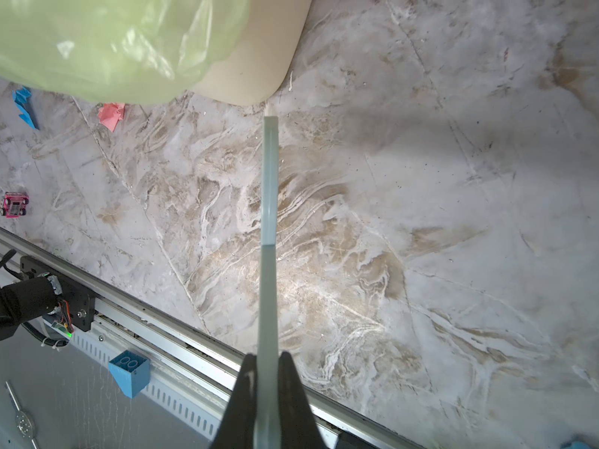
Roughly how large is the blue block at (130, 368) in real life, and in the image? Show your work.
Real size ~ 6.2 cm
Opposite edges: (121, 353), (143, 388)
Size in the image = sqrt((143 - 121)**2 + (388 - 353)**2) = 41 px
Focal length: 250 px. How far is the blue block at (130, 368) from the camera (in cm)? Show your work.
Distance = focal length * real size / size in the image = 250 * 6.2 / 41 = 37.8 cm
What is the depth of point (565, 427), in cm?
20.9
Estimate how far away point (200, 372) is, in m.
0.360
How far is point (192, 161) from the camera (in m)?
0.323
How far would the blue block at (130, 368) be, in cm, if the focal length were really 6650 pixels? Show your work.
Distance = focal length * real size / size in the image = 6650 * 6.2 / 41 = 1005.6 cm
